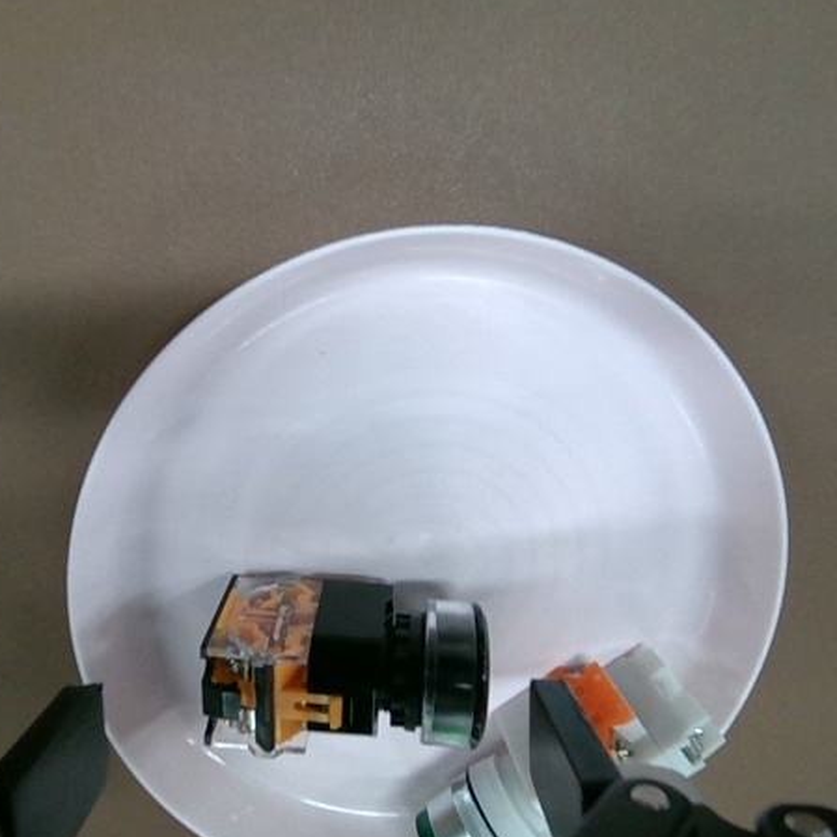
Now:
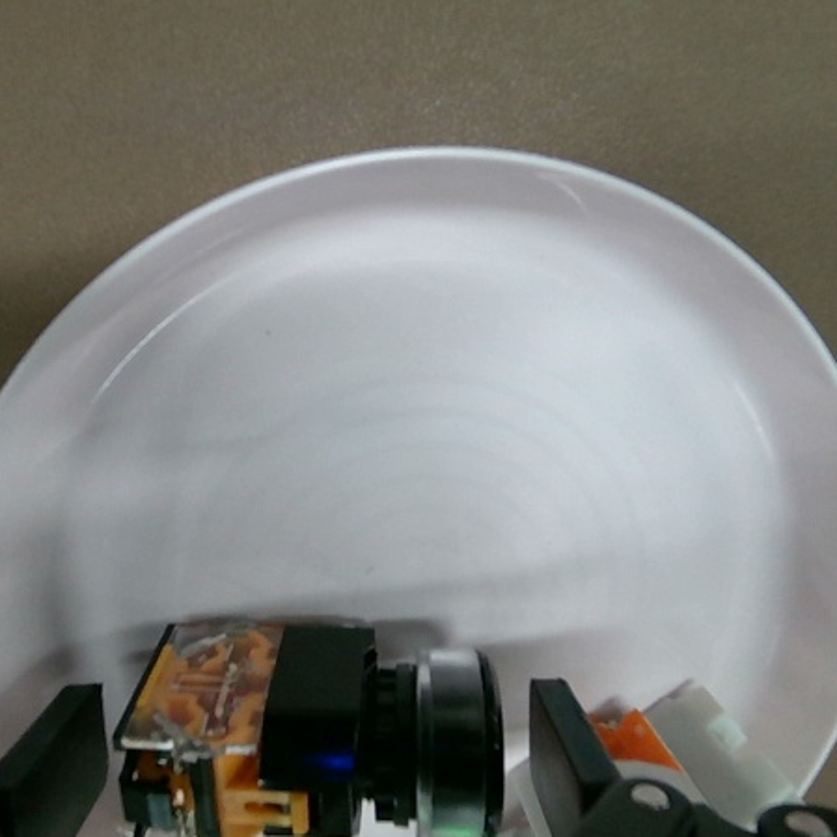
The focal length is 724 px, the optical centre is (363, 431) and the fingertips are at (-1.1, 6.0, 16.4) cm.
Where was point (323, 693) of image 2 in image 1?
[355, 627]
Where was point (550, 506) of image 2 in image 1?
[533, 496]
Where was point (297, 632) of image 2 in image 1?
[333, 586]
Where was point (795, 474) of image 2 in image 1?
[726, 480]
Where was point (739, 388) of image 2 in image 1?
[684, 413]
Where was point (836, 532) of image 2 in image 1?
[754, 527]
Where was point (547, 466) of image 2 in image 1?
[532, 464]
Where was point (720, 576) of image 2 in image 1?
[666, 558]
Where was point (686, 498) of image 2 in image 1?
[641, 494]
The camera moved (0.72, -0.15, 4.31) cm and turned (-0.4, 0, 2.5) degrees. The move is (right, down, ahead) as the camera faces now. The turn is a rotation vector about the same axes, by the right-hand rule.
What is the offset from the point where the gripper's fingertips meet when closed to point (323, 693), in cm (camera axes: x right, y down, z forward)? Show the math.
In image 1: (355, 627)
Lens distortion: small
With the camera's turn undone = (355, 627) rotated by (0.4, 0, -2.5) degrees = (363, 622)
Disparity in y = 622 - 693 = -71 px
Pixels from centre = 622 - 431 = 191 px
Depth = (focal length · move down - pixels from centre · move ahead) / disparity = (724 · (-0.15) - 191 · 4.31) / (-71) = (-108.6 - 823.21) / (-71) = -931.81 / (-71) = 13.1 cm
Right of the camera = (x - centre x) · depth / focal length = (323 - 363) · 13.1 / 724 = -0.7 cm
Down from the camera = (y - centre y) · depth / focal length = (693 - 431) · 13.1 / 724 = 4.7 cm
Offset = (right, down, depth) - fingertips = (-0.7, 4.7, 13.1) - (-1.1, 6.0, 16.4) = (0.4, -1.3, -3.3) cm
Is that point where the fingertips would close? maybe
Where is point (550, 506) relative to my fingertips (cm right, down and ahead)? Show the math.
In image 1: (533, 496)
Lens distortion: small
With the camera's turn undone = (533, 496) rotated by (0.4, 0, -2.5) degrees = (535, 483)
Disparity in y = 483 - 506 = -23 px
Pixels from centre = 483 - 431 = 52 px
Depth = (focal length · move down - pixels from centre · move ahead) / disparity = (724 · (-0.15) - 52 · 4.31) / (-23) = (-108.6 - 224.12) / (-23) = -332.72 / (-23) = 14.5 cm
Right of the camera = (x - centre x) · depth / focal length = (550 - 363) · 14.5 / 724 = 3.7 cm
Down from the camera = (y - centre y) · depth / focal length = (506 - 431) · 14.5 / 724 = 1.5 cm
Offset = (right, down, depth) - fingertips = (3.7, 1.5, 14.5) - (-1.1, 6.0, 16.4) = (4.8, -4.5, -1.9) cm
Is that point where the fingertips would close? no
